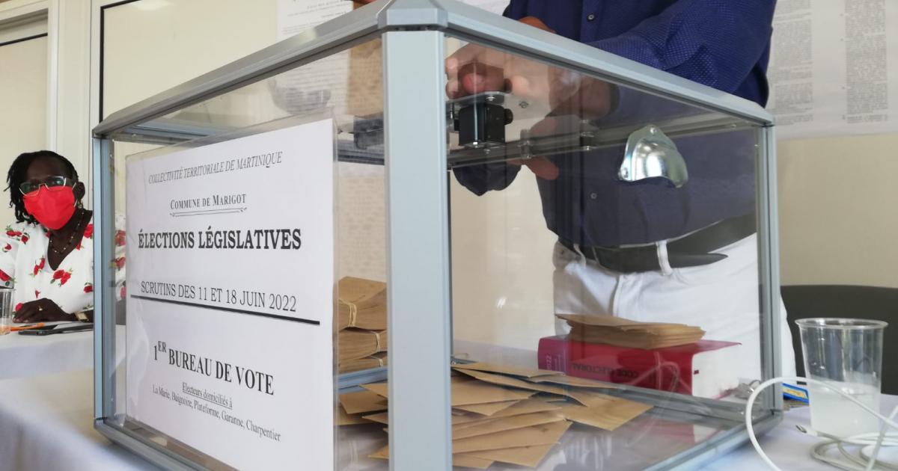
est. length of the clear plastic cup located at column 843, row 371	0.101 m
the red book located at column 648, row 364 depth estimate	0.734 m
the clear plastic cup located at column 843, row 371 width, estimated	0.066 m
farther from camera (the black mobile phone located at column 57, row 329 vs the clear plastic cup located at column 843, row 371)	the black mobile phone
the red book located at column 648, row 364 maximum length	0.169 m
